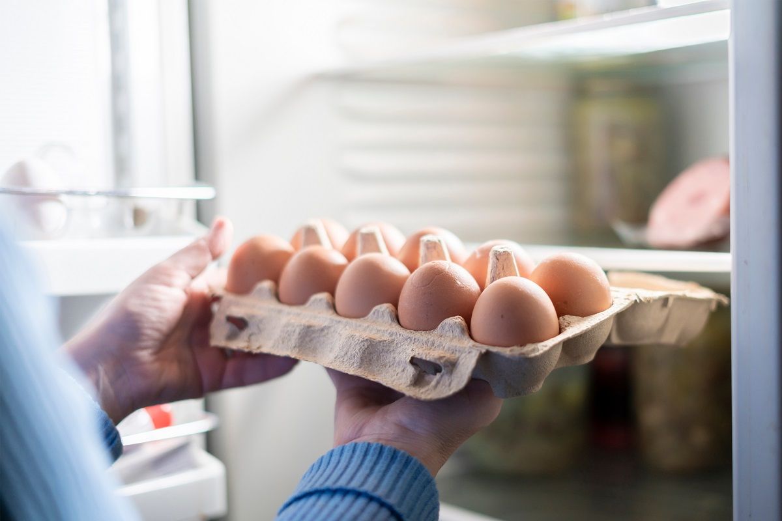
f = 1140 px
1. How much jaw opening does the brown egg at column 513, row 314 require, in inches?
around 1.7 inches
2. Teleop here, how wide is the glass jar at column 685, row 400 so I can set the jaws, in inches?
around 3.0 inches
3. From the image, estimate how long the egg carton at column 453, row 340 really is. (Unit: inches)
around 10.5 inches
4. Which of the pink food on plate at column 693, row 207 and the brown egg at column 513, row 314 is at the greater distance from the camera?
the pink food on plate
